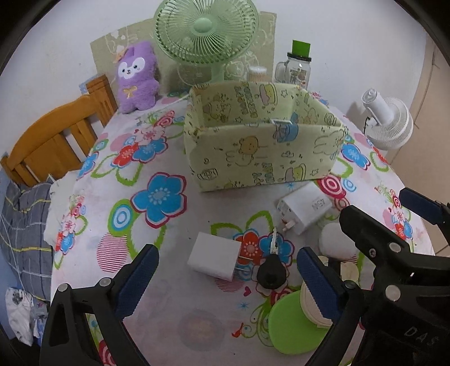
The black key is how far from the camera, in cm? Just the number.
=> 16.5
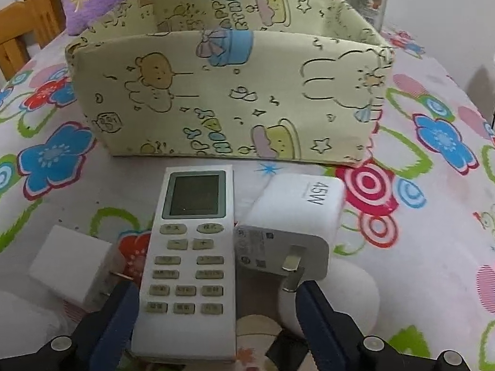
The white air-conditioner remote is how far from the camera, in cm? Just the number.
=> 13.5
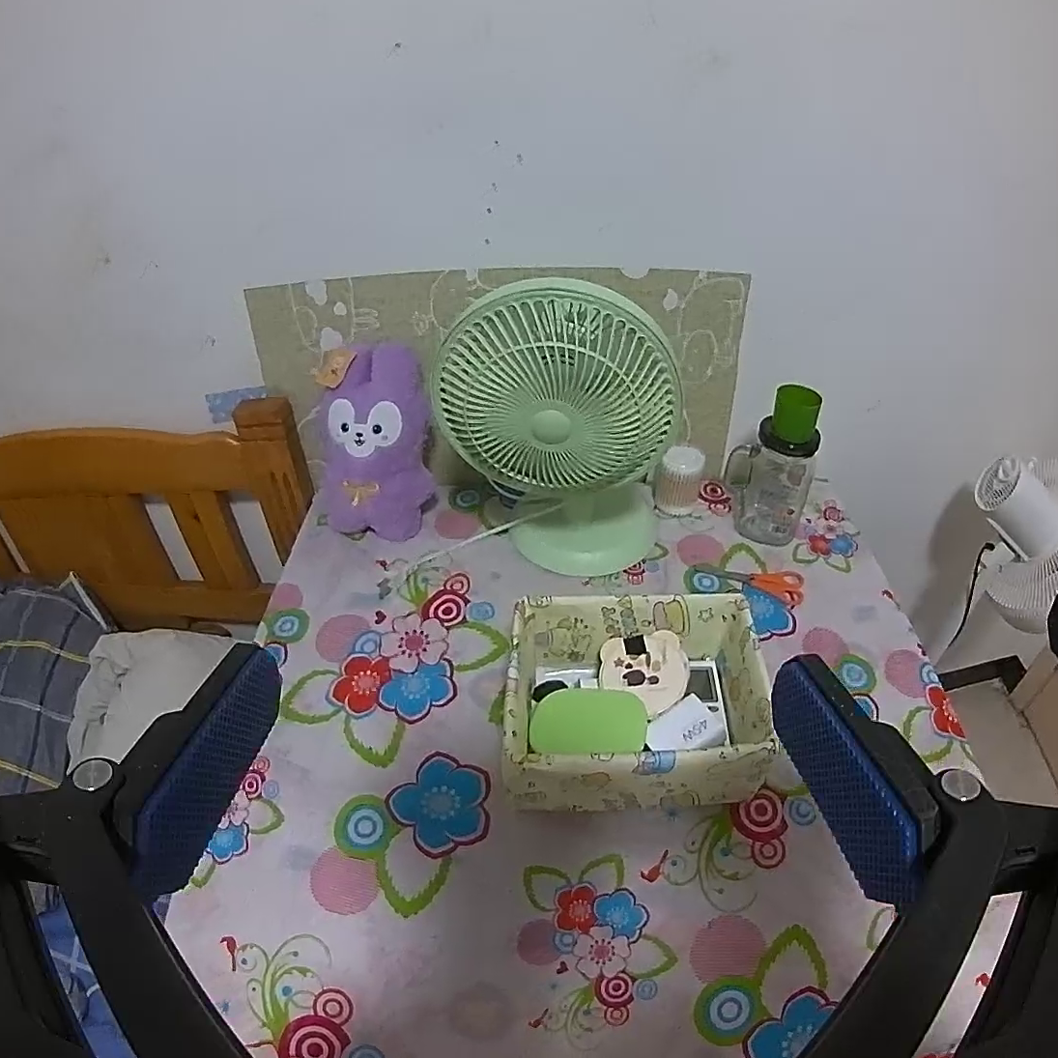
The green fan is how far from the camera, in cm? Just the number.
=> 48.0
